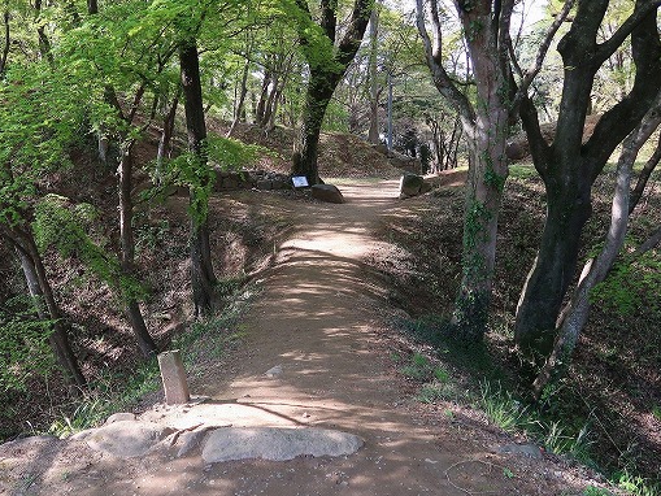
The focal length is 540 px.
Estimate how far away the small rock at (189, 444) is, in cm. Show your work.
Edge pixels: (176, 451), (208, 430)
True span ≈ 32.0 cm
Span in the image = √((208 - 176)² + (451 - 430)²) = 38 px
Depth = focal length × true span / span in the image = 540 × 32.0 / 38 = 454.7 cm
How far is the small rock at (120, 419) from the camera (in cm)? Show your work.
Edge pixels: (105, 420), (135, 415)
True span ≈ 29.6 cm
Span in the image = √((135 - 105)² + (420 - 415)²) = 30 px
Depth = focal length × true span / span in the image = 540 × 29.6 / 30 = 532.8 cm
